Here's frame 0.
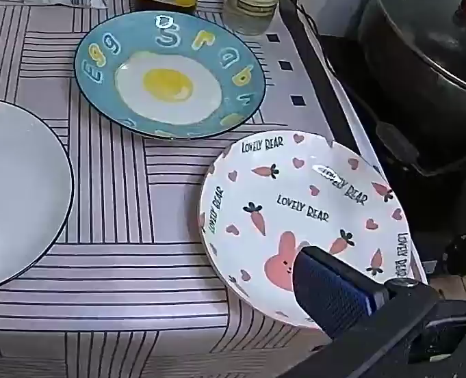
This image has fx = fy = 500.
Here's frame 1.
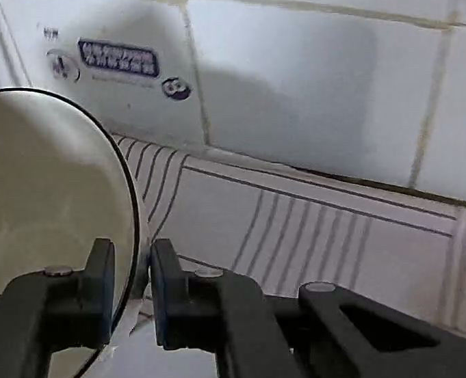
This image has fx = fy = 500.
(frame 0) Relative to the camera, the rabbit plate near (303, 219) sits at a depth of 451 millimetres.
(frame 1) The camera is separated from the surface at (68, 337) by 89 millimetres.
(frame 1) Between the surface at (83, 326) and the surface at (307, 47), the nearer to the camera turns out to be the surface at (83, 326).
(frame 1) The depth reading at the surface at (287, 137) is 340 millimetres.
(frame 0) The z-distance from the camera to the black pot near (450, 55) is 514 millimetres.
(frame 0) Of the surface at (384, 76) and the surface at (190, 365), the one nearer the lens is the surface at (190, 365).
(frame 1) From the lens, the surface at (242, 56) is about 303 millimetres away.
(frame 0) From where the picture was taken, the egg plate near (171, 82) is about 519 millimetres away.
